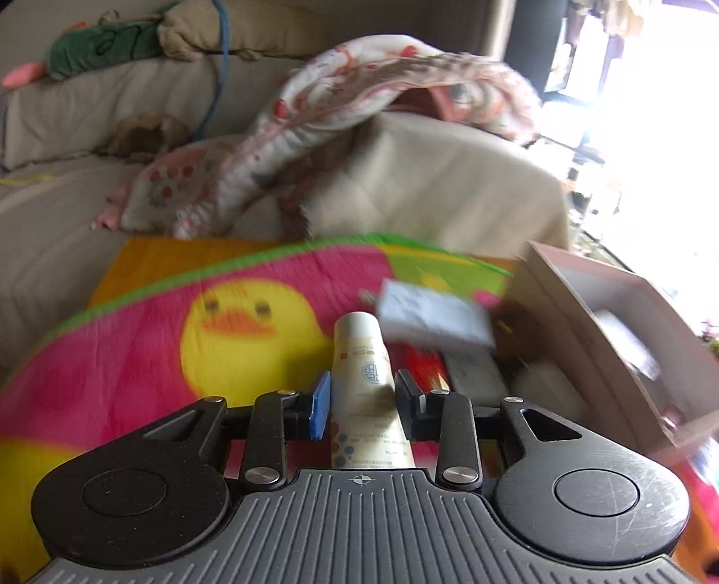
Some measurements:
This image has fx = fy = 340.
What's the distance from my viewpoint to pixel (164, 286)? 22 cm
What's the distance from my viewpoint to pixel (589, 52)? 164 cm
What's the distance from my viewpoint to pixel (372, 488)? 6 cm
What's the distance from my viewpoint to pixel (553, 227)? 38 cm
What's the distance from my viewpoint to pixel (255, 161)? 32 cm
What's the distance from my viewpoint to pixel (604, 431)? 14 cm
